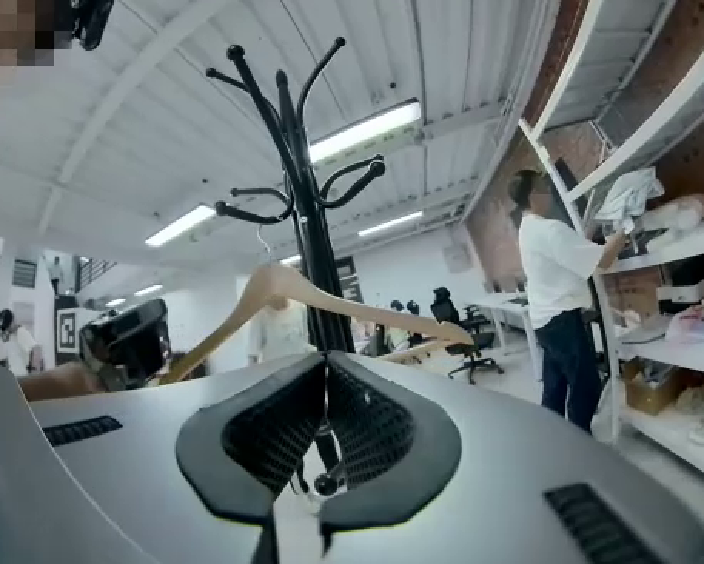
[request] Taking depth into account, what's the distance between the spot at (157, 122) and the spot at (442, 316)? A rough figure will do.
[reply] 3.7 meters
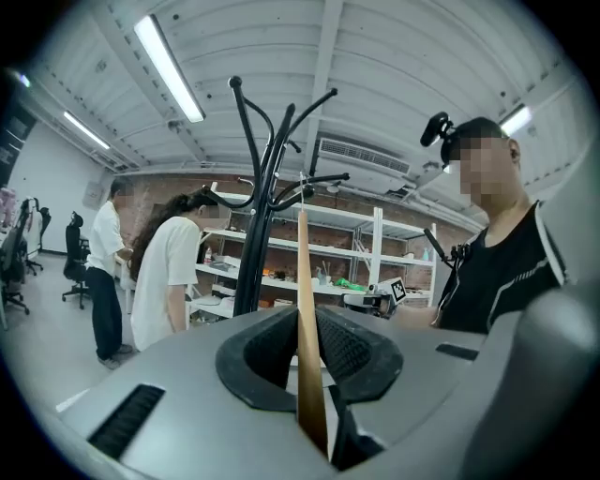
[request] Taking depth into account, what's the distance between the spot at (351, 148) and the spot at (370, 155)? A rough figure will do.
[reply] 0.3 meters
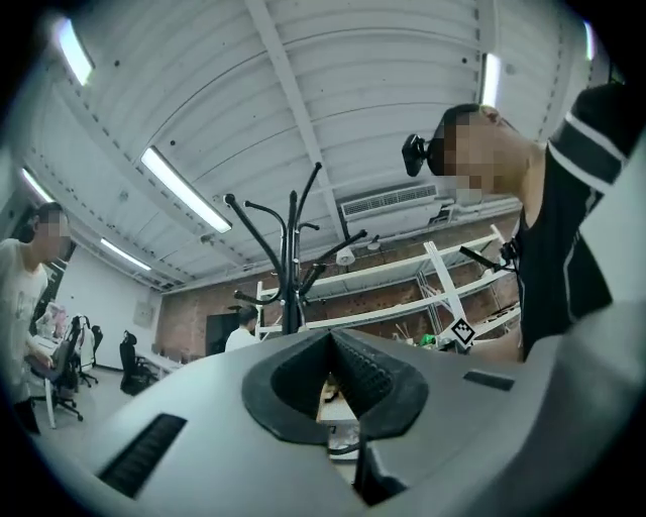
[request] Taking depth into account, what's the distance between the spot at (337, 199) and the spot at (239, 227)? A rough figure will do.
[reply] 1.5 meters
